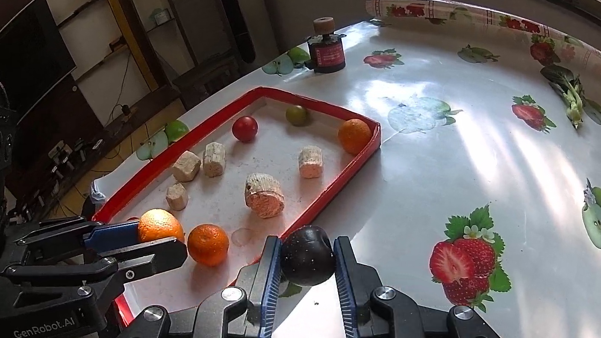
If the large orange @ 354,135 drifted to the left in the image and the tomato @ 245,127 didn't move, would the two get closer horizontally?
yes
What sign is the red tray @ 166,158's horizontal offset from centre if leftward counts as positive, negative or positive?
positive
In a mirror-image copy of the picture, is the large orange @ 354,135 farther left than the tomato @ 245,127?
yes
